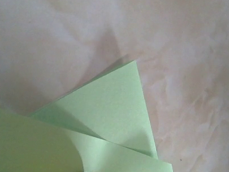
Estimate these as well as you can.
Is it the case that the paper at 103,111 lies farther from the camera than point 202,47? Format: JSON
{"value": false}
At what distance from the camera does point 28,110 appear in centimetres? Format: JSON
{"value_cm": 7.2}
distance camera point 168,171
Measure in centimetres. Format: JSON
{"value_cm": 12.3}
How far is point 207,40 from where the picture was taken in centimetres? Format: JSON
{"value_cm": 14.2}
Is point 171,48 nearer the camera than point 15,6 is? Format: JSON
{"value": false}
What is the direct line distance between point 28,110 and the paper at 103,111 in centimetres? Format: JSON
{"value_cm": 3.2}
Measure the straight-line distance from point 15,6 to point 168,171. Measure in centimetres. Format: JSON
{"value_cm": 10.9}
